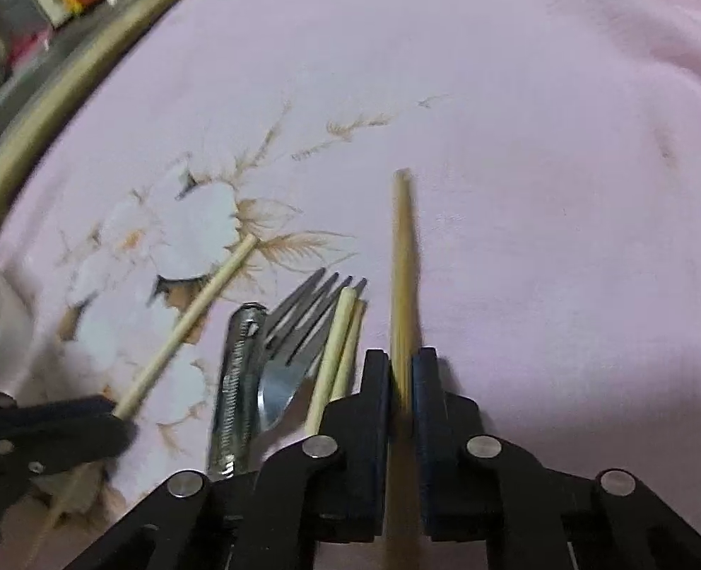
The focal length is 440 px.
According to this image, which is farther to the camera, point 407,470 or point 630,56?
point 630,56

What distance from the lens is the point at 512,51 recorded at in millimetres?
172

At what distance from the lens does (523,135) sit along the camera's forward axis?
0.495 ft

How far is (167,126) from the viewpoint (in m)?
0.237

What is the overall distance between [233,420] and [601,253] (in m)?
0.124

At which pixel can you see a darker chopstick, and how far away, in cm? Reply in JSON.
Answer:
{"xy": [401, 264], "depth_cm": 14.1}

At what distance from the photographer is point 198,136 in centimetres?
21.9

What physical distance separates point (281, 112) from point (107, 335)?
5.29 inches

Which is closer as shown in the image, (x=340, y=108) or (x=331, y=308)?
(x=331, y=308)

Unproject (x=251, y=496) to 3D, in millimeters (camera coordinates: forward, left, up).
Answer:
(71, 18, -38)

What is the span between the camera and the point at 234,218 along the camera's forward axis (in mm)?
180

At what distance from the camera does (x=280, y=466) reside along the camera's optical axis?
7.8cm

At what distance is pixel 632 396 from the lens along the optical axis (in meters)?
0.098

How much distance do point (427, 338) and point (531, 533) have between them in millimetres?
76

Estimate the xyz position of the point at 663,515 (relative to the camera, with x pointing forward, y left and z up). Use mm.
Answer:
(54, -53, -43)

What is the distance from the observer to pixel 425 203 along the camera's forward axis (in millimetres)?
153

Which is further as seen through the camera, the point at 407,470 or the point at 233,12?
the point at 233,12

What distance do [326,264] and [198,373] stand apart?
2.45 inches
